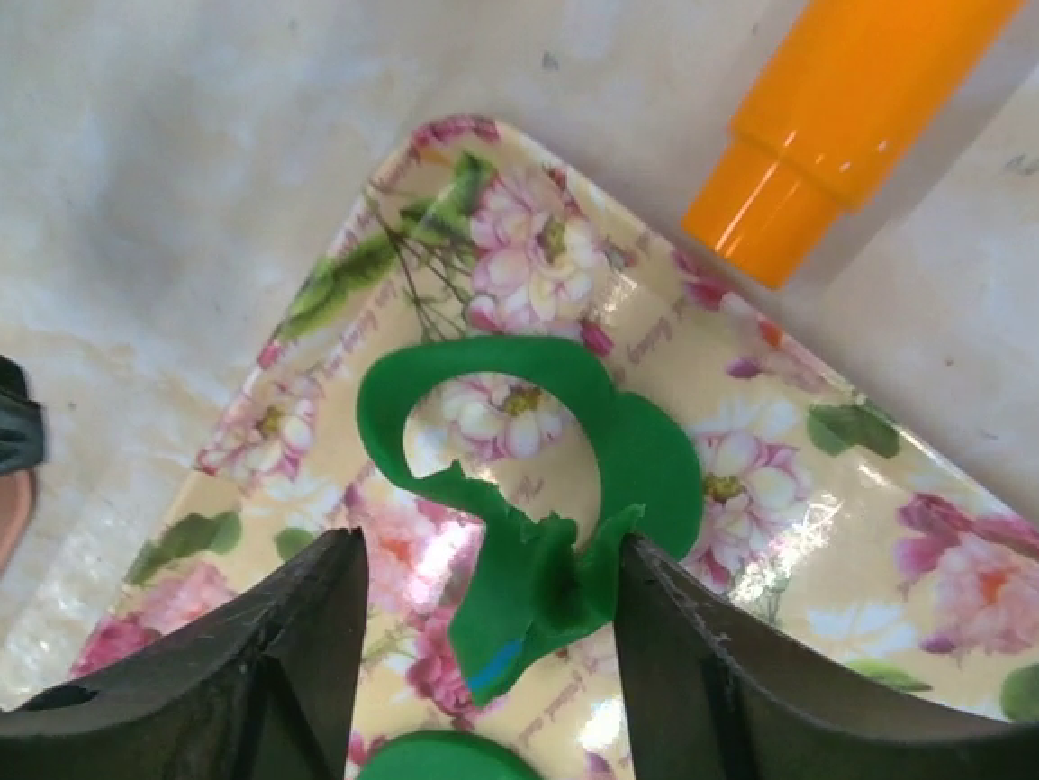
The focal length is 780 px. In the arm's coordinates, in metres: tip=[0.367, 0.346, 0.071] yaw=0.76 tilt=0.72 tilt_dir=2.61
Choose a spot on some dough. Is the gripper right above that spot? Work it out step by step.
Dough: at (533, 577)
Where the gripper would land: (532, 486)
Offset right in the picture ≈ 0.006 m
Offset up in the picture ≈ -0.014 m
Picture right, in the arm's axes = (cos(yaw), sin(yaw)) = (cos(0.76), sin(0.76)) = (0.725, 0.689)
Picture up, in the arm's axes = (-sin(yaw), cos(yaw)) = (-0.689, 0.725)
Move = offset right × picture right + offset up × picture up = 0.006 × (0.725, 0.689) + (-0.014) × (-0.689, 0.725) = (0.014, -0.006) m
Target = tip + move = (0.367, 0.346) + (0.014, -0.006) = (0.381, 0.340) m
Length of the move = √(0.014² + (-0.006)²) = 0.015 m
Lined up (within 0.02 m)? 0.015 < 0.02, so yes
